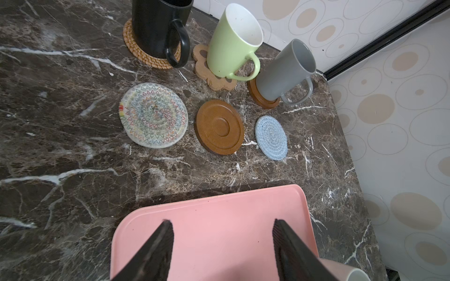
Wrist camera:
wrist camera vertical offset from the tool axis to the brown coaster at pixel <218, 83>
I need it in inches. Use signs: + is down. Answer: -1.5
Is the black cup at pixel <160, 18> inside 26 inches of the manipulator's finger tips? Answer: yes
Which way is the brown coaster at pixel <218, 83> from the fingertips, left or right, and how far? I need it in inches. Count right as positive. Answer: -0.3
